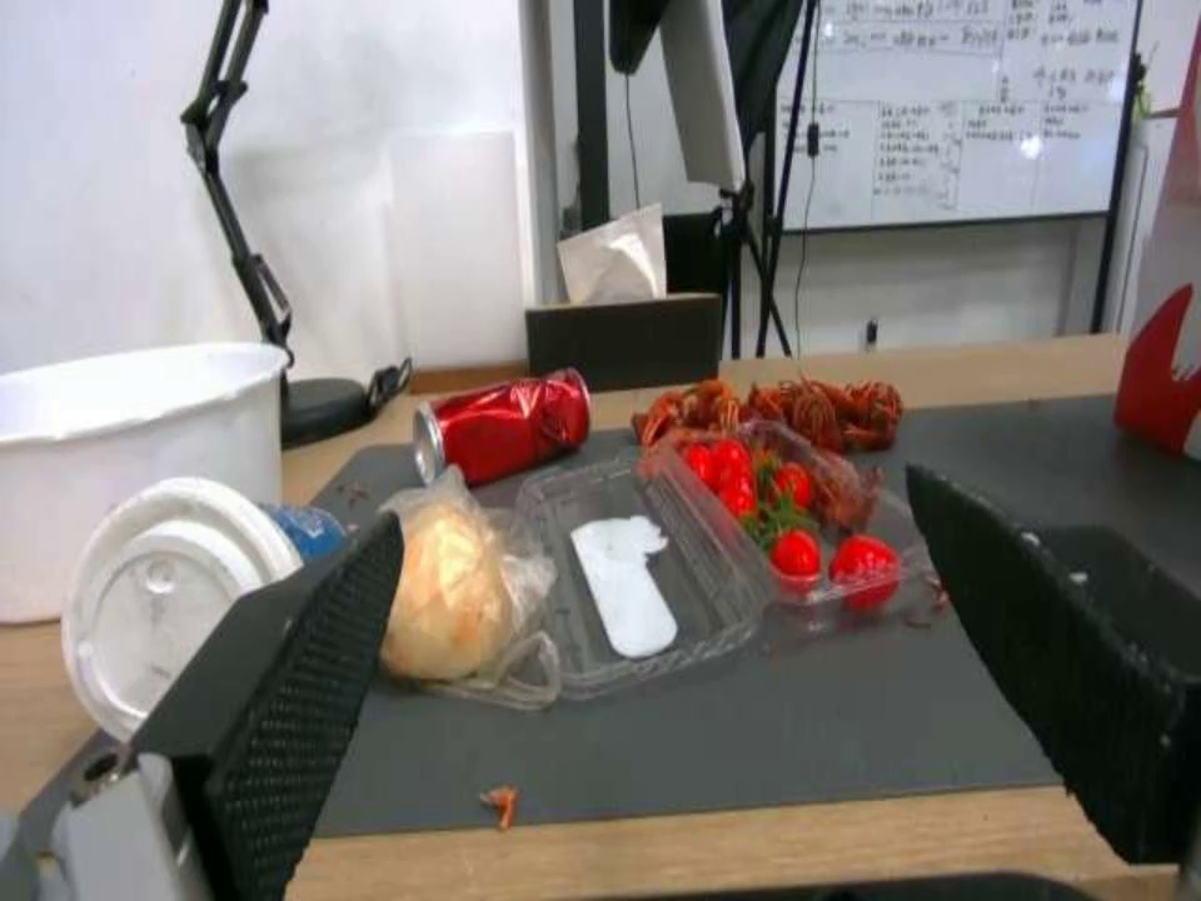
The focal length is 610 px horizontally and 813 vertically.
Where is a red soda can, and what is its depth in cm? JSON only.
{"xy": [503, 423], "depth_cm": 49.1}
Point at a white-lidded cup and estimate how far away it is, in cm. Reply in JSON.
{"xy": [164, 588], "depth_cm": 23.7}
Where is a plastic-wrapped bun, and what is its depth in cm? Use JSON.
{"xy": [456, 592], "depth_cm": 27.9}
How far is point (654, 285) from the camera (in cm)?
73.9
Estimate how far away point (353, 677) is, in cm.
9.5
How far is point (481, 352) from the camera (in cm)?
78.0
